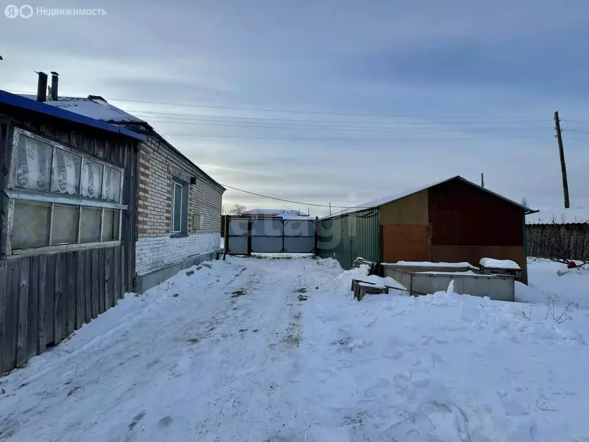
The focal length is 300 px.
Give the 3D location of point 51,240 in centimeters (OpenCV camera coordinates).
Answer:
(-321, 25, 397)

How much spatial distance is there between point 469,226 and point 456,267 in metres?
1.83

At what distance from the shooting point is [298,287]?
8.54 m

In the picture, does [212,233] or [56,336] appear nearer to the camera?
[56,336]

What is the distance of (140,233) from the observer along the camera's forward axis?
635 cm

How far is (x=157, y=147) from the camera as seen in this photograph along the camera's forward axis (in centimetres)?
722

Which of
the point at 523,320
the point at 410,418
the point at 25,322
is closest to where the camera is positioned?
the point at 410,418

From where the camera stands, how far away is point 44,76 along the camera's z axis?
5.58m

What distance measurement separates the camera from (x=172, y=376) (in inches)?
133

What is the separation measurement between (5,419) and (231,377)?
1.94 m

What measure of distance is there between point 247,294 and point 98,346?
3695 mm

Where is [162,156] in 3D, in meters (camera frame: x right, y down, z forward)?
(-3.33, -1.62, 7.58)

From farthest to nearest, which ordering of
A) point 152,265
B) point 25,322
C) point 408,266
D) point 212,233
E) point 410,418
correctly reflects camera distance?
point 212,233 > point 408,266 > point 152,265 > point 25,322 > point 410,418

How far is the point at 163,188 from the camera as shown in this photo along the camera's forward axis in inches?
304

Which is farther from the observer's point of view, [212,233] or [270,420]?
[212,233]

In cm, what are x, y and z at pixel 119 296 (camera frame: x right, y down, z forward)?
(-328, 141, 562)

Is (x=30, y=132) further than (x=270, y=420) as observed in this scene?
Yes

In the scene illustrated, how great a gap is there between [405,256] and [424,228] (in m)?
1.10

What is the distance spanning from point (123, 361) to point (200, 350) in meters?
0.92

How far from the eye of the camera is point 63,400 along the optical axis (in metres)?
2.89

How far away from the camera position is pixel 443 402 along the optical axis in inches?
107

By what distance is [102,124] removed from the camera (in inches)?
178

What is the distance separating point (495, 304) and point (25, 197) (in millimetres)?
6938
